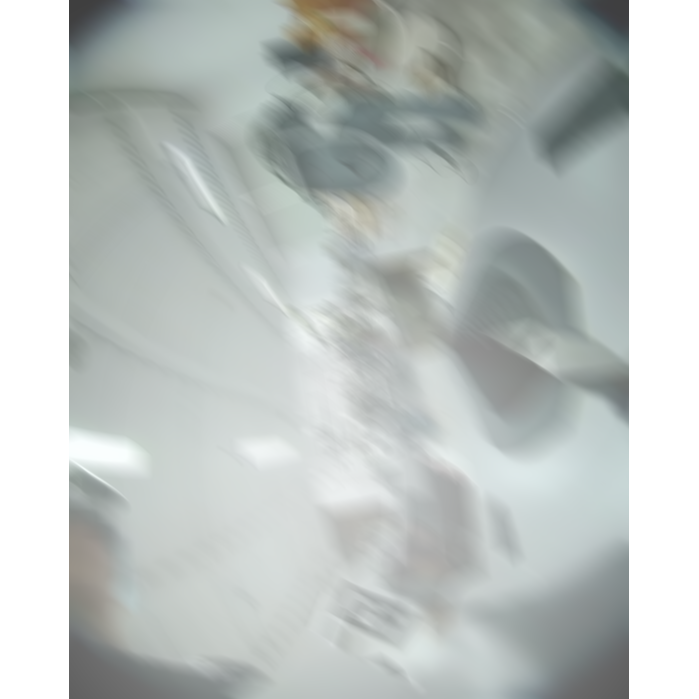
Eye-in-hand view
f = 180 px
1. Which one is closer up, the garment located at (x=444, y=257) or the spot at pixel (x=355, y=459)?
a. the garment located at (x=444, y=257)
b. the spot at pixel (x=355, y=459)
a. the garment located at (x=444, y=257)
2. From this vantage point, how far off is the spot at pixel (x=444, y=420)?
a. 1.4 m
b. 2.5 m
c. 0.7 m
b. 2.5 m
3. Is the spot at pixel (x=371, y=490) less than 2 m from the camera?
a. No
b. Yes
a. No
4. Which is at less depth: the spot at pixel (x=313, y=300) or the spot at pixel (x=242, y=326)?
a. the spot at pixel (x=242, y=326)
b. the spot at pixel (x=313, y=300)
a. the spot at pixel (x=242, y=326)
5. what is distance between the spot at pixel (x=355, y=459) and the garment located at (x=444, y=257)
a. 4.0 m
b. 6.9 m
a. 4.0 m
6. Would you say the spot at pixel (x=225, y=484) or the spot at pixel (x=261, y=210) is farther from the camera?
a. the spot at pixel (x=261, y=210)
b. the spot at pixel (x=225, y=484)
a. the spot at pixel (x=261, y=210)
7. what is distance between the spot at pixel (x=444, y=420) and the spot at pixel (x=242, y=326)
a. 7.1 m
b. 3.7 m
b. 3.7 m
